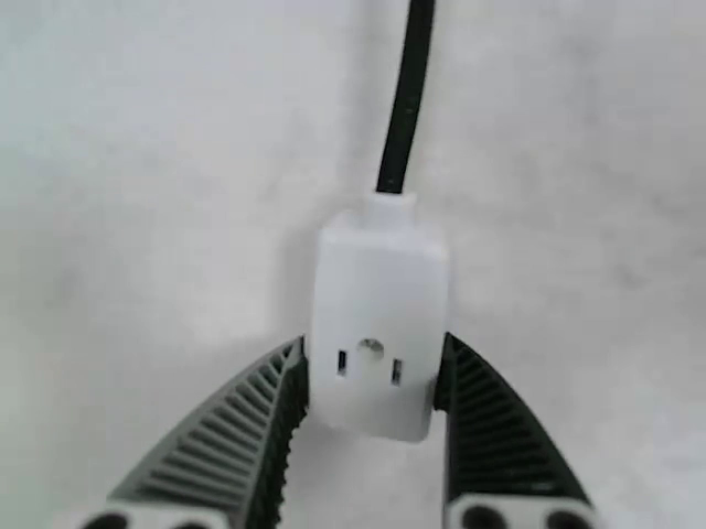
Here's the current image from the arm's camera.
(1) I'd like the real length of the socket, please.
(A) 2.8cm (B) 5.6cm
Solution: (B)
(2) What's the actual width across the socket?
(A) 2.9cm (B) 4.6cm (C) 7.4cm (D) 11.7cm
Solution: (A)
